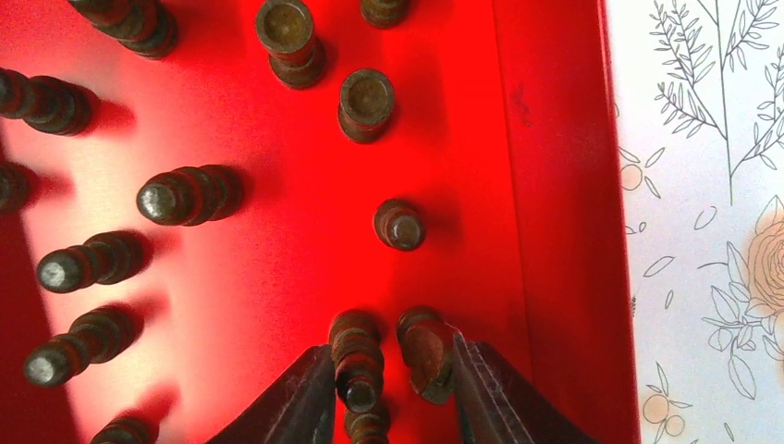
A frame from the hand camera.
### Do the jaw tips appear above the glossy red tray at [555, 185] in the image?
No.

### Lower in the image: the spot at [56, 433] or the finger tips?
The spot at [56, 433] is lower in the image.

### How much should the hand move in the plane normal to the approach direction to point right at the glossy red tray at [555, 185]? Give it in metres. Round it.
Move 0.04 metres to the right and 0.04 metres up.

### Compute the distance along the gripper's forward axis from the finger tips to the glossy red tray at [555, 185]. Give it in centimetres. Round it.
Approx. 3 centimetres.

